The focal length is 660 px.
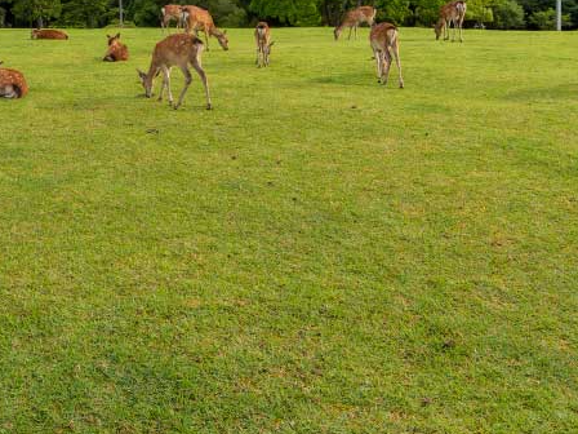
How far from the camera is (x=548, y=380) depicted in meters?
4.00

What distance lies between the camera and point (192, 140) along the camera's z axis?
8.55 metres

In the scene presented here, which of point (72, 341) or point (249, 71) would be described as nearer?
point (72, 341)

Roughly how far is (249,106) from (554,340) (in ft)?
24.0

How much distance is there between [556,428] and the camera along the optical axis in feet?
12.0

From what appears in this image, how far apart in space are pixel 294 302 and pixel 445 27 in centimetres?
2207

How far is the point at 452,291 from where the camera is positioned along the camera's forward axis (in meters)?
4.89

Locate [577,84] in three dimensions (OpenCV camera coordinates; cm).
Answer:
(538, -256, 1363)

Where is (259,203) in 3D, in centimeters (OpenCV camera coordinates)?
(-29, -13, 637)

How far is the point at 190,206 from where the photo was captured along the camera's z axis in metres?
6.20

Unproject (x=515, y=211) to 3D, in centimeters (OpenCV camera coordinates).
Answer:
(201, -7, 648)

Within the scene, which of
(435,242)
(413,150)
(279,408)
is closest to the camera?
(279,408)

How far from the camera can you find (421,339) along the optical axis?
4.28 metres

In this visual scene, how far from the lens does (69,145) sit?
8.09 meters

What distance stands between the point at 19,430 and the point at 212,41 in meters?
21.3

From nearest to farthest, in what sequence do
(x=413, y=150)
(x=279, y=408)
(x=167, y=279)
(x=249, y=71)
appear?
(x=279, y=408), (x=167, y=279), (x=413, y=150), (x=249, y=71)

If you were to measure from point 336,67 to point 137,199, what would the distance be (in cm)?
1048

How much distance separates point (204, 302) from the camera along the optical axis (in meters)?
4.48

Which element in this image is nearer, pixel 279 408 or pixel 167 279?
pixel 279 408

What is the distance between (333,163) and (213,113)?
3.19 m

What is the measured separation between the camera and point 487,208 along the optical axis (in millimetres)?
6507

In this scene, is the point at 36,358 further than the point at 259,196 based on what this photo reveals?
No

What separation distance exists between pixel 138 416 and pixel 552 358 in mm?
2426
